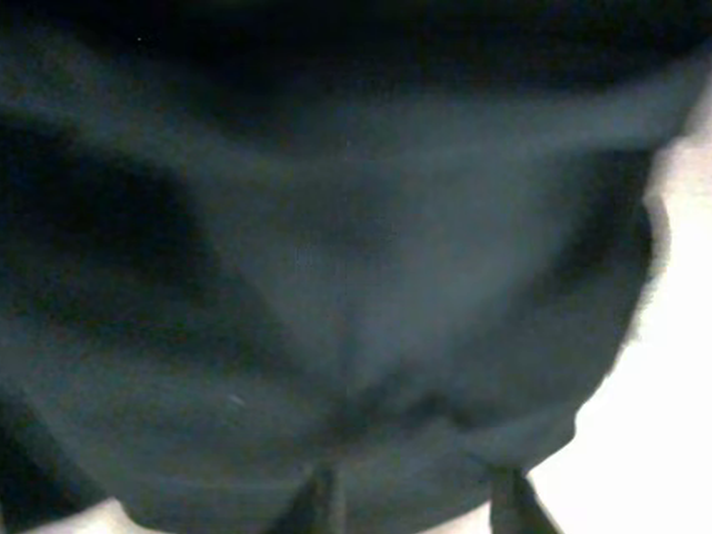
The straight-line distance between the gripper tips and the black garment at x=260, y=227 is 0.083 m.
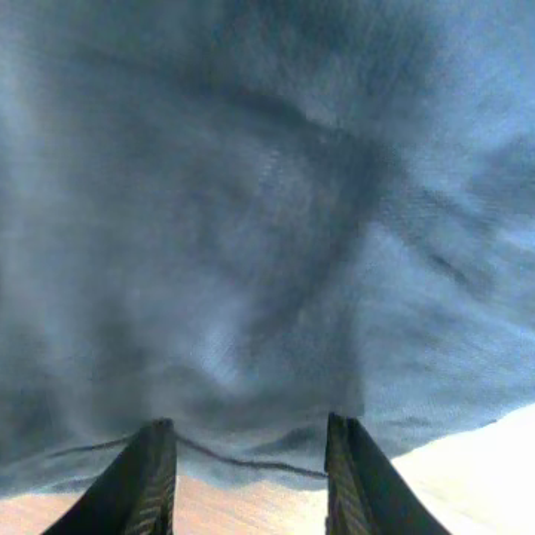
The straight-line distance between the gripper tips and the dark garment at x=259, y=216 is 0.051 m.
